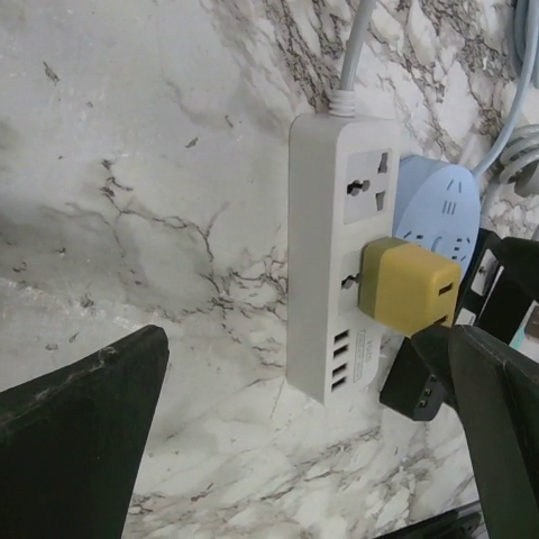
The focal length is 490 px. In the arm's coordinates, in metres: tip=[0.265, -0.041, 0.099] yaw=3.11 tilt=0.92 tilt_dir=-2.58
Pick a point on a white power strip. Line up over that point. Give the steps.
White power strip: at (344, 148)
Where the gripper would land: (160, 263)
Error right in the image ≈ 0.077 m
Error up in the image ≈ 0.041 m
Image right, in the arm's axes = (cos(yaw), sin(yaw)) = (cos(3.11), sin(3.11)) = (-1.000, 0.032)
Image up, in the arm's axes = (-sin(yaw), cos(yaw)) = (-0.032, -1.000)
Move = error right * image right + error up * image up = 0.077 * (-1.000, 0.032) + 0.041 * (-0.032, -1.000) = (-0.078, -0.039) m
Goal = tip + move = (0.265, -0.041) + (-0.078, -0.039) = (0.187, -0.080) m
Length of the move = sqrt((-0.078)^2 + (-0.039)^2) = 0.087 m
Lined up before moving (within 0.02 m)? 0.087 >= 0.02, so no
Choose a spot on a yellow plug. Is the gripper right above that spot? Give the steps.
Yellow plug: at (410, 280)
Where the gripper would land: (160, 263)
Error right in the image ≈ 0.096 m
Error up in the image ≈ -0.021 m
Image right, in the arm's axes = (cos(yaw), sin(yaw)) = (cos(3.11), sin(3.11)) = (-1.000, 0.032)
Image up, in the arm's axes = (-sin(yaw), cos(yaw)) = (-0.032, -1.000)
Move = error right * image right + error up * image up = 0.096 * (-1.000, 0.032) + (-0.021) * (-0.032, -1.000) = (-0.095, 0.024) m
Goal = tip + move = (0.265, -0.041) + (-0.095, 0.024) = (0.170, -0.017) m
Length of the move = sqrt((-0.095)^2 + 0.024^2) = 0.098 m
Lined up (within 0.02 m)? 0.098 >= 0.02, so no
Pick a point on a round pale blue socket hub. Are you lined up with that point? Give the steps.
Round pale blue socket hub: at (436, 193)
Where the gripper would land: (160, 263)
Error right in the image ≈ 0.163 m
Error up in the image ≈ 0.005 m
Image right, in the arm's axes = (cos(yaw), sin(yaw)) = (cos(3.11), sin(3.11)) = (-1.000, 0.032)
Image up, in the arm's axes = (-sin(yaw), cos(yaw)) = (-0.032, -1.000)
Move = error right * image right + error up * image up = 0.163 * (-1.000, 0.032) + 0.005 * (-0.032, -1.000) = (-0.163, 0.000) m
Goal = tip + move = (0.265, -0.041) + (-0.163, 0.000) = (0.102, -0.041) m
Length of the move = sqrt((-0.163)^2 + 0.000^2) = 0.163 m
Lined up (within 0.02 m)? 0.163 >= 0.02, so no
